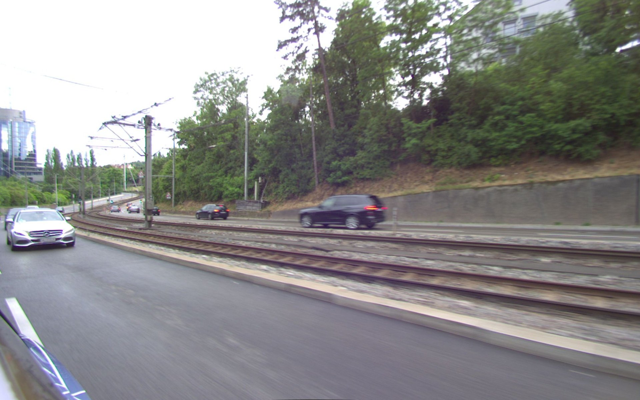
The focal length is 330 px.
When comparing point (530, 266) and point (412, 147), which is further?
point (412, 147)

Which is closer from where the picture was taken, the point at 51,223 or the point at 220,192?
the point at 51,223

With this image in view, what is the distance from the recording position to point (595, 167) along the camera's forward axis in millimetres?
17089

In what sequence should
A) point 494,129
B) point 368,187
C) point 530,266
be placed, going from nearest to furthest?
point 530,266 → point 494,129 → point 368,187

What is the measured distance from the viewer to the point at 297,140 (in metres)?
39.6

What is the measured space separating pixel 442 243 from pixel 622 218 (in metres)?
10.6

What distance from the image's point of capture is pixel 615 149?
17.2 m

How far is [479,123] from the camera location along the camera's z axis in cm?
2238

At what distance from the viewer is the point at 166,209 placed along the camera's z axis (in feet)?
190

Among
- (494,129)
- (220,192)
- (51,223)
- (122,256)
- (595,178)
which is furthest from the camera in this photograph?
(220,192)

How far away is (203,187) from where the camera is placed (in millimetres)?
39429

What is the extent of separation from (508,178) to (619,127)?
5.63 meters

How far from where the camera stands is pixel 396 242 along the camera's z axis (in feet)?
34.7

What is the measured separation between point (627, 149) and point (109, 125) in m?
28.4

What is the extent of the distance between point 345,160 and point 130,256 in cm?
1924

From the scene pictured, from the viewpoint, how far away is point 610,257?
7310mm

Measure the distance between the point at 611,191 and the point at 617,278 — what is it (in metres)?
12.5

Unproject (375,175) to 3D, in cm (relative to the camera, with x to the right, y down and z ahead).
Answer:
(460, -174, 2547)

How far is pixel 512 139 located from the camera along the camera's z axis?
1990 centimetres

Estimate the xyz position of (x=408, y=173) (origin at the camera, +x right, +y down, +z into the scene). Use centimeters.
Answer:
(679, -180, 2424)

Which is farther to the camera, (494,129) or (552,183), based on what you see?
(494,129)

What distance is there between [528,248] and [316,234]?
8051 millimetres

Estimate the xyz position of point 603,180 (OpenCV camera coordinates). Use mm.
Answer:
(13559, -836, 15631)
